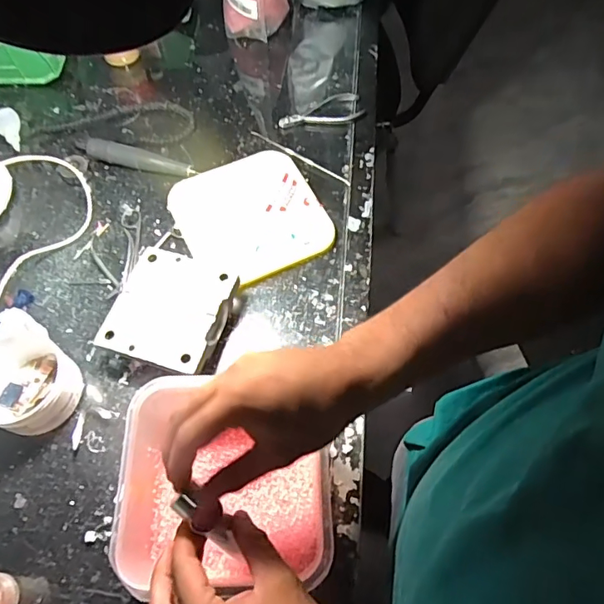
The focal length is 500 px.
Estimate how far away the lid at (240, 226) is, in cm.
63.6
